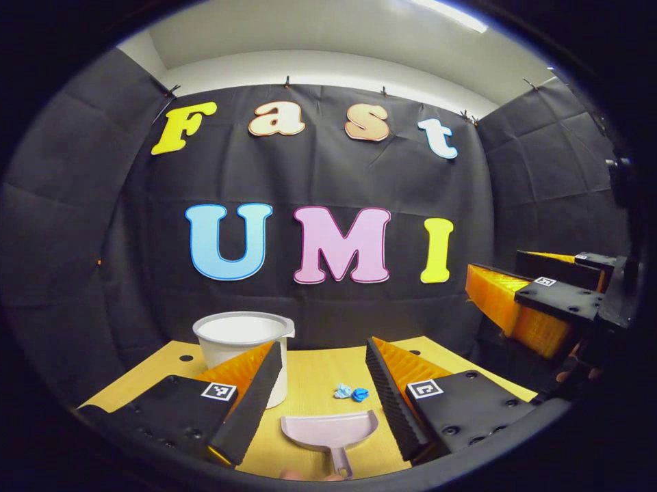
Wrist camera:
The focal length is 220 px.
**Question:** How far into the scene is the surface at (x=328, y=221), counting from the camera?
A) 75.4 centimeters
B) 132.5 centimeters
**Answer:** A

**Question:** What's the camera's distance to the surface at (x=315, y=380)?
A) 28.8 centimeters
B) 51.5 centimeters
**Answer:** B

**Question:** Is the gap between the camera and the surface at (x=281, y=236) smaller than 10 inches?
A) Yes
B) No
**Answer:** B

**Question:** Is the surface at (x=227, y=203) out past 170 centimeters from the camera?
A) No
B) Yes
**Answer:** A

